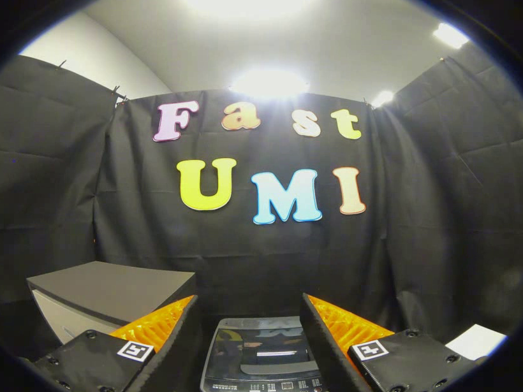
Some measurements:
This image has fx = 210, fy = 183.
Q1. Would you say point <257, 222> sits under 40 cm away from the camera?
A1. No

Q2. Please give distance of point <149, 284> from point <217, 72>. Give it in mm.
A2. 2812 mm

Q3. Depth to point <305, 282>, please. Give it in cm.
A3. 96.2 cm

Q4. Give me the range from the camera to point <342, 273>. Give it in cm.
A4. 97.6 cm

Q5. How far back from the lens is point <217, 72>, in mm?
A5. 2230 mm

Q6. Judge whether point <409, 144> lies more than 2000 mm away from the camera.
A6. No

